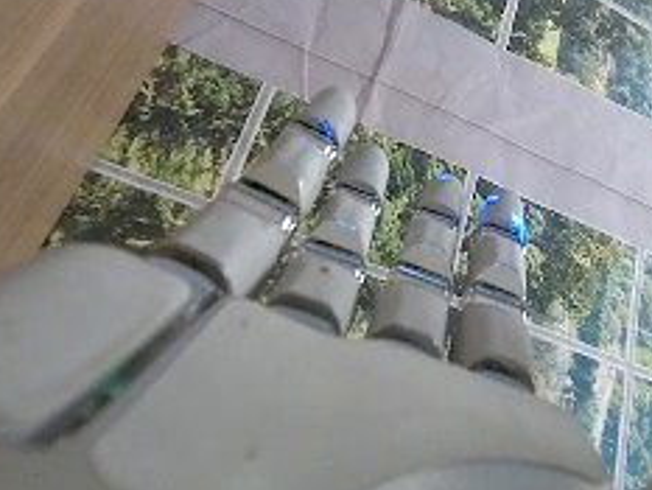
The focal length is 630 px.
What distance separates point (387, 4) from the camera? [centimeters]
62.3
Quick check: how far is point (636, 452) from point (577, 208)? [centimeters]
22.0
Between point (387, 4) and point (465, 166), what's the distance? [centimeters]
17.5
